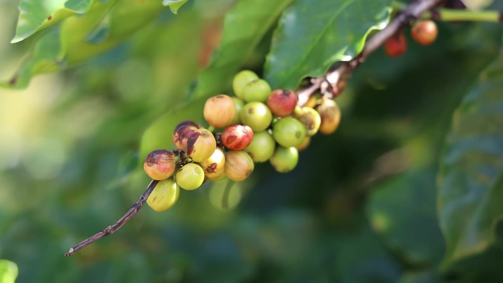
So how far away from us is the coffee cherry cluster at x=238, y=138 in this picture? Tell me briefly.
Roughly 11.5 inches from the viewpoint.
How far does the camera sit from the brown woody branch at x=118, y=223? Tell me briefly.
10.3 inches, roughly.
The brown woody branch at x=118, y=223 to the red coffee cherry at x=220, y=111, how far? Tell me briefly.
Estimated: 2.6 inches.
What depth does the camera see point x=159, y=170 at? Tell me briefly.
About 11.0 inches.
